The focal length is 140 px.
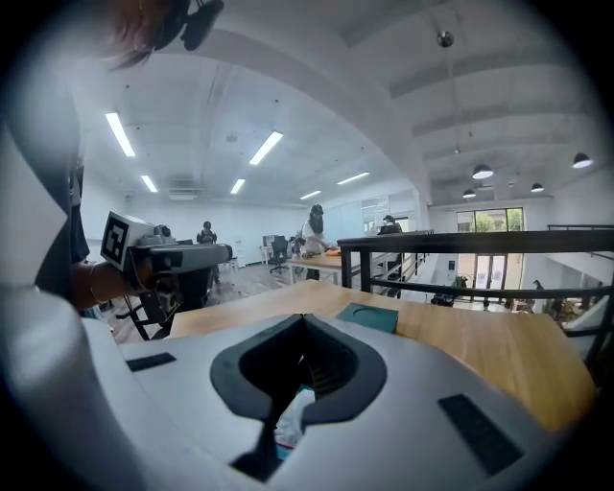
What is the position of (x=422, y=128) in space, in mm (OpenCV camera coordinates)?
(2884, -2875, 2459)

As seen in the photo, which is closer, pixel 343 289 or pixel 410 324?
pixel 410 324

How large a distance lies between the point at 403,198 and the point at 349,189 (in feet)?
7.330

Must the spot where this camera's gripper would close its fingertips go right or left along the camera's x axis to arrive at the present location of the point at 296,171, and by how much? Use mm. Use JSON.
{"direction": "left", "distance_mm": 369}

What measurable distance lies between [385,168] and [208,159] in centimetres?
589.4

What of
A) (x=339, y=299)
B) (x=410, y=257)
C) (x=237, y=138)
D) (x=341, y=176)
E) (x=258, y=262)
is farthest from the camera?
(x=258, y=262)

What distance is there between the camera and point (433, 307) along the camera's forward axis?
0.428m

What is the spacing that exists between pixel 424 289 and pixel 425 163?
561.3 cm

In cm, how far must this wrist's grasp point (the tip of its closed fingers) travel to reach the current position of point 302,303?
59.6

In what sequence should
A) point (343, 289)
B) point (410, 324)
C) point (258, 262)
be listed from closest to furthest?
point (410, 324), point (343, 289), point (258, 262)

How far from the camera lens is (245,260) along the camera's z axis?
5.862 metres

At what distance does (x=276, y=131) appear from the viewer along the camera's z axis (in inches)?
80.24

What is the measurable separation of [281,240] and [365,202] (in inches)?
141.21

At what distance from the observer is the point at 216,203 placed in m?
5.111

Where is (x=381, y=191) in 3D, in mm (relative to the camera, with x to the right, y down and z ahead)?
(2846, -2019, 5027)

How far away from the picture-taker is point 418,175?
3.284 metres

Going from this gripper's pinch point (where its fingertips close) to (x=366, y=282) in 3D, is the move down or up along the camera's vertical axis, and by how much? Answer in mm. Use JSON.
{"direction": "down", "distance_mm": 167}

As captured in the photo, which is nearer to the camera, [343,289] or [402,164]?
[343,289]

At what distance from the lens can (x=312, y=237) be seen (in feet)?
7.326

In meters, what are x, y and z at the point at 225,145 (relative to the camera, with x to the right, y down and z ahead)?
(-2.035, -2.480, 2.948)

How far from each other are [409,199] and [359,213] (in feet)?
6.923

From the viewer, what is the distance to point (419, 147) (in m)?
3.164

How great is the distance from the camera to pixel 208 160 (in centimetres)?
332.3

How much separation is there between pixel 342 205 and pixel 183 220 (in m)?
6.346

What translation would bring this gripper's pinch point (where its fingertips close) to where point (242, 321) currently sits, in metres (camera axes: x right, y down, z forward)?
(-0.248, 0.254, 0.398)

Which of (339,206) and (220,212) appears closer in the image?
(220,212)

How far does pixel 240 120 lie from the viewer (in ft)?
7.554
